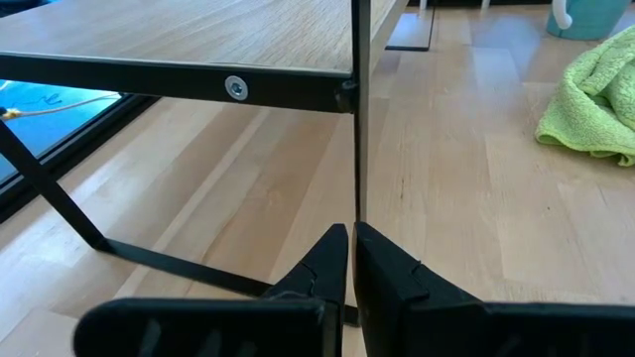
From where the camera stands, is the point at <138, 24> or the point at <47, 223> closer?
the point at <138, 24>
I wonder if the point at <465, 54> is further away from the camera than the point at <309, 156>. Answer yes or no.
yes
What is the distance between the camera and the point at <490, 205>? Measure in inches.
9.2 inches
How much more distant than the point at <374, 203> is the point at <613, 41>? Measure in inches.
1.6 inches
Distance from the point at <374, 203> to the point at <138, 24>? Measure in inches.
7.2 inches
